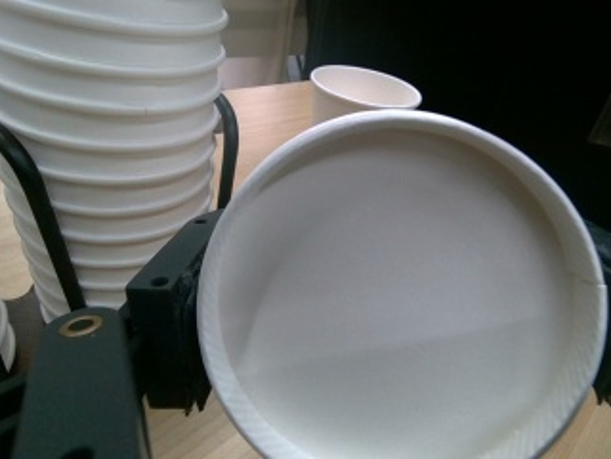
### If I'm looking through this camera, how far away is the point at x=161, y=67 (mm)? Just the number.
146

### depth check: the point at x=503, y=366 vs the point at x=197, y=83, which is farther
point at x=197, y=83

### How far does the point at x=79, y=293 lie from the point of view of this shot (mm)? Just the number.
192

